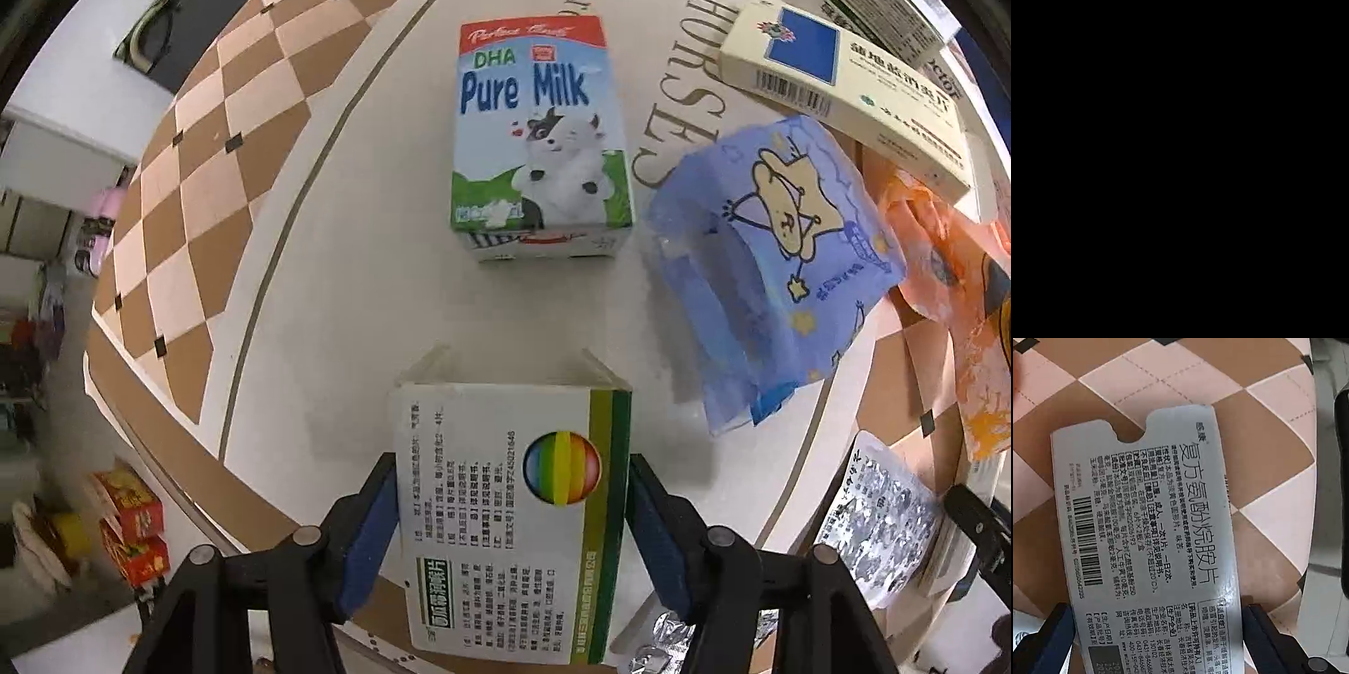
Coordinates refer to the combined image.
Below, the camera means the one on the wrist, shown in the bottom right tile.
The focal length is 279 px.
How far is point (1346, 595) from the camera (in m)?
0.439
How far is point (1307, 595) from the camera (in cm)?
80.4
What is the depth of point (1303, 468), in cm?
10.5
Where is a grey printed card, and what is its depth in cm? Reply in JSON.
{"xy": [1151, 567], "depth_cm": 10.2}
